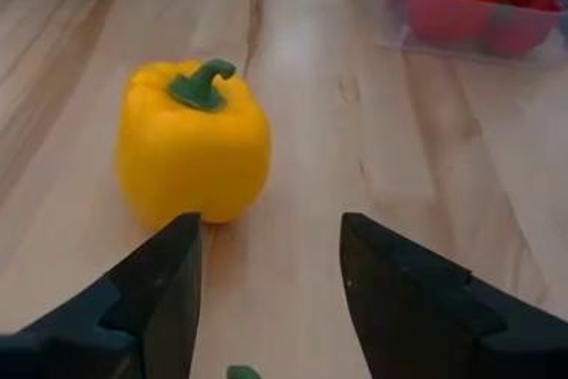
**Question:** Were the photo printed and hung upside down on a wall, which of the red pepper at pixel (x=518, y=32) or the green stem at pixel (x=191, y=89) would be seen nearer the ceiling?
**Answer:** the green stem

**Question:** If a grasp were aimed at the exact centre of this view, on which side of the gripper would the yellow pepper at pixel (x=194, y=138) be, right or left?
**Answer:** left

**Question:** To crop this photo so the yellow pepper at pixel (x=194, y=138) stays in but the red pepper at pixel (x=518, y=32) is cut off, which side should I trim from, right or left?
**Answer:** right

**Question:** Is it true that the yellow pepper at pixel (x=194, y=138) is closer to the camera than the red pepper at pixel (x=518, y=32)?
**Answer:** yes

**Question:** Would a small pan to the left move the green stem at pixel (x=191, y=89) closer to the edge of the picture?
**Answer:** no

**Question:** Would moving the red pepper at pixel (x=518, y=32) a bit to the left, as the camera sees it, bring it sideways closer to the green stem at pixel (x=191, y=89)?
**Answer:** yes

